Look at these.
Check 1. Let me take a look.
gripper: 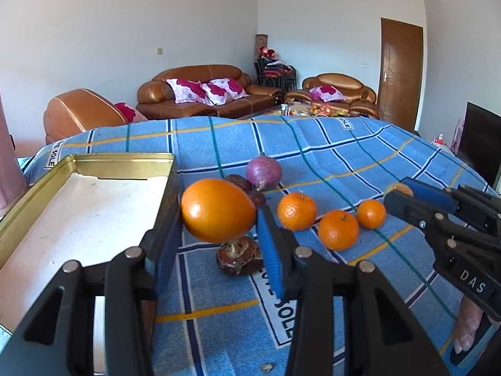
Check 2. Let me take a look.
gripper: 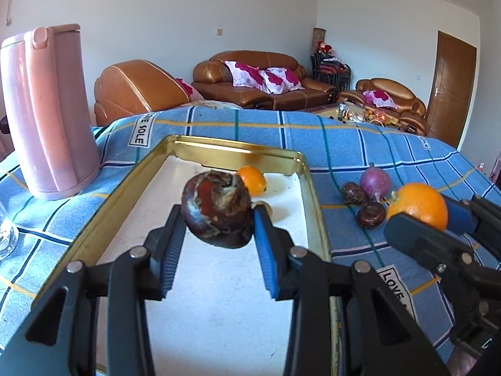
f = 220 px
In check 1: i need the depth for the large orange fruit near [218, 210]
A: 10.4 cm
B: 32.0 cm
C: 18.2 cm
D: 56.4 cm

A

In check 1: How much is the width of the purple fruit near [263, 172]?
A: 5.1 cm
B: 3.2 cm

A

